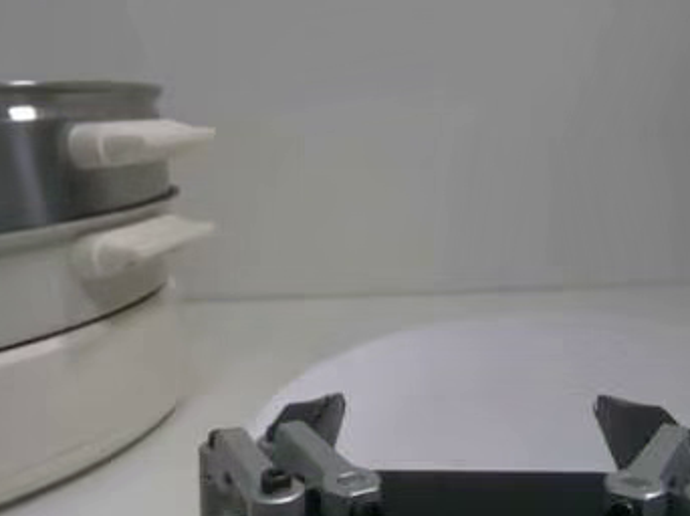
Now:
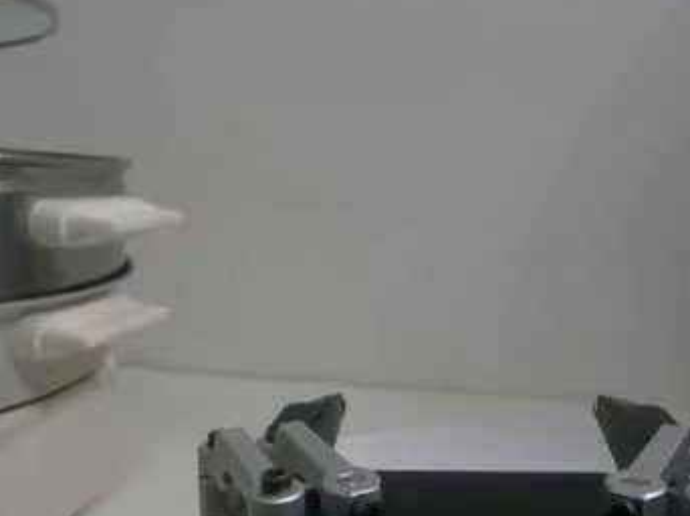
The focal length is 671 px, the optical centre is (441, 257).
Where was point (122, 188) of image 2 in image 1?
[154, 111]
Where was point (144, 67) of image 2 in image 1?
[166, 9]
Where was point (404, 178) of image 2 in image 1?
[434, 85]
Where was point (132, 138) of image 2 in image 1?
[165, 81]
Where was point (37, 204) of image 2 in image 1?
[74, 129]
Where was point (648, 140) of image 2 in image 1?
[681, 11]
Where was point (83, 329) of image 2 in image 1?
[137, 247]
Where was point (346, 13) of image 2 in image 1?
out of view
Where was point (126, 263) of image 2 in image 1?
[170, 186]
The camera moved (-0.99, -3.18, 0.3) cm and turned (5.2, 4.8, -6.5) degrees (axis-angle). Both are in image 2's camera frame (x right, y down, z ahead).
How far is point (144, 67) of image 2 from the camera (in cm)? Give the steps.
Match in image 1: (166, 9)
Lens distortion: small
With the camera's turn undone = (166, 9) rotated by (-5.2, -4.8, 6.5) degrees = (135, 36)
Disparity in y = 36 - 67 = -31 px
Pixels from centre = 36 - 257 = -221 px
Depth = (focal length * move down - pixels from centre * move ahead) / disparity = (671 * (-3.18) - (-221) * 0.3) / (-31) = (-2133.78 - (-66.3)) / (-31) = -2067.48 / (-31) = 66.7 cm
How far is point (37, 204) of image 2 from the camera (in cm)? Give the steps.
Match in image 1: (74, 129)
Lens distortion: small
With the camera's turn undone = (74, 129) rotated by (-5.2, -4.8, 6.5) degrees = (19, 141)
Disparity in y = 141 - 204 = -63 px
Pixels from centre = 141 - 257 = -116 px
Depth = (focal length * move down - pixels from centre * move ahead) / disparity = (671 * (-3.18) - (-116) * 0.3) / (-63) = (-2133.78 - (-34.8)) / (-63) = -2098.98 / (-63) = 33.3 cm
